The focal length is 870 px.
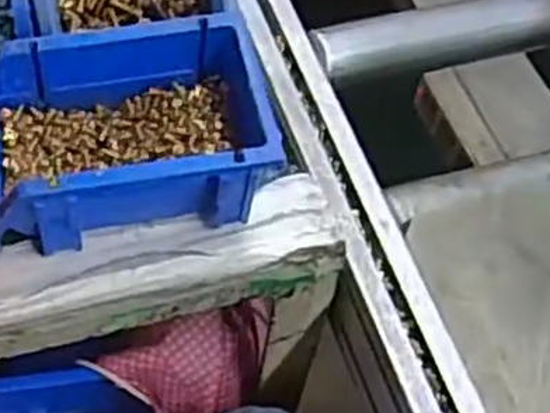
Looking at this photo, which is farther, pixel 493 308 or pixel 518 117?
pixel 518 117

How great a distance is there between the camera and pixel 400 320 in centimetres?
51.6

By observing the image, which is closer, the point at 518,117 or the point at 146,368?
the point at 146,368

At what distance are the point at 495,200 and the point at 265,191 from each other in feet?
0.52

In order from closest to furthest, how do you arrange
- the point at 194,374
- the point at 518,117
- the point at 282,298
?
the point at 282,298, the point at 194,374, the point at 518,117

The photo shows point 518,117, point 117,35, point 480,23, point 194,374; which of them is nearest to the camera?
point 117,35

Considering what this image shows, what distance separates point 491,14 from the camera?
685mm

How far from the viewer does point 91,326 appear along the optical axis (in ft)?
1.60

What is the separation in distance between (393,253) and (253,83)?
5.60 inches

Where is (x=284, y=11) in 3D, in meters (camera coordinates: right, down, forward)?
(0.007, -0.143, 0.640)

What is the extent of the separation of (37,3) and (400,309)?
0.28m

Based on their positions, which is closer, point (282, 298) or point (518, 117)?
point (282, 298)

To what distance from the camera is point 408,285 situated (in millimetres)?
527

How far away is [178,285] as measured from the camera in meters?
0.48

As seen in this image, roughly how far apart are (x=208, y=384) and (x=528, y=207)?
9.75 inches

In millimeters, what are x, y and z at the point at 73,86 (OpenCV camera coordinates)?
(-118, -70, 501)

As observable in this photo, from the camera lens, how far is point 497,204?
57.5 centimetres

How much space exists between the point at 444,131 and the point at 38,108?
1.744 feet

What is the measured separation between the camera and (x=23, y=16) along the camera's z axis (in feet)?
1.62

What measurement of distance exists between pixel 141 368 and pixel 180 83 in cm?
22.1

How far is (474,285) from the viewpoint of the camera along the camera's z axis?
0.54 m

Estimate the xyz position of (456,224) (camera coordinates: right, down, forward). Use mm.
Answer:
(113, 11, 561)

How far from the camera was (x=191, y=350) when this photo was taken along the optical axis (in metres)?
0.62
